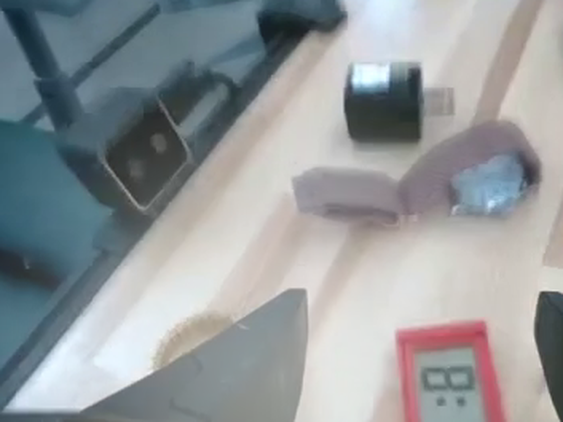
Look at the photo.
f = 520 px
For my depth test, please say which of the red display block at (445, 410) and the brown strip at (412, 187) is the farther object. the brown strip
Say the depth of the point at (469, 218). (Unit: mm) 228 mm
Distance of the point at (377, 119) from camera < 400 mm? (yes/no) yes
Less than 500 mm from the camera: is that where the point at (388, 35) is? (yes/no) yes
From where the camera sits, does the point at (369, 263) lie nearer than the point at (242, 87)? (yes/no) yes
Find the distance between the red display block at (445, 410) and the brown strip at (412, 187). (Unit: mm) 103 mm
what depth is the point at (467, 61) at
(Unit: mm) 298 mm
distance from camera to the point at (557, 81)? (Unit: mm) 269 mm
